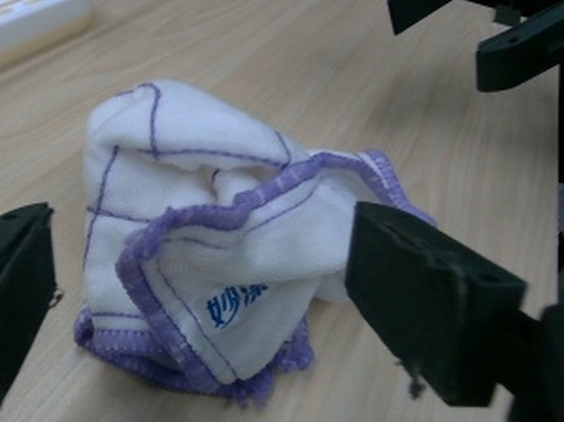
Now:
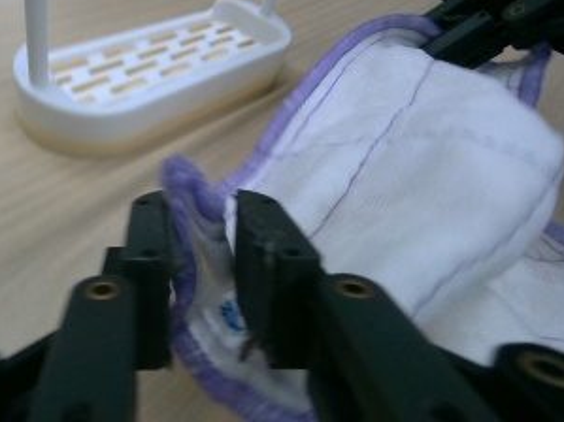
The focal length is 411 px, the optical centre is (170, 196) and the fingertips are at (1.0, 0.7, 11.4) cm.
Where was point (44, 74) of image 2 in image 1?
out of view
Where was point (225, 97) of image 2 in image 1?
[36, 40]
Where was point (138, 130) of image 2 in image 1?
out of view
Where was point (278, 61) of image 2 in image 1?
[86, 5]
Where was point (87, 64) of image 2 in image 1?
out of view
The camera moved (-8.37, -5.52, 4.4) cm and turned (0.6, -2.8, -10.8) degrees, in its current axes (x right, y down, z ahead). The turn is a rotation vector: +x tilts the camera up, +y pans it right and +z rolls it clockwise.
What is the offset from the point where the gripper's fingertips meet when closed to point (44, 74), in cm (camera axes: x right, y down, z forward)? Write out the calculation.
Match in image 1: out of view, so can't triangulate
Depth ~ 16.2 cm
Right of the camera = (x - centre x) * depth / focal length = (44 - 170) * 16.2 / 411 = -5.0 cm
Down from the camera = (y - centre y) * depth / focal length = (74 - 196) * 16.2 / 411 = -4.8 cm
From the fingertips = (right, down, depth) - fingertips = (-5.0, -4.8, 16.2) - (1.0, 0.7, 11.4) = (-6.0, -5.5, 4.8) cm
Between the fingers? no
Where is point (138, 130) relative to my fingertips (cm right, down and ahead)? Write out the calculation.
Match in image 1: out of view, so can't triangulate
Depth ~ 18.0 cm
Right of the camera = (x - centre x) * depth / focal length = (138 - 170) * 18.0 / 411 = -1.4 cm
Down from the camera = (y - centre y) * depth / focal length = (130 - 196) * 18.0 / 411 = -2.9 cm
From the fingertips = (right, down, depth) - fingertips = (-1.4, -2.9, 18.0) - (1.0, 0.7, 11.4) = (-2.4, -3.6, 6.6) cm
Between the fingers? no
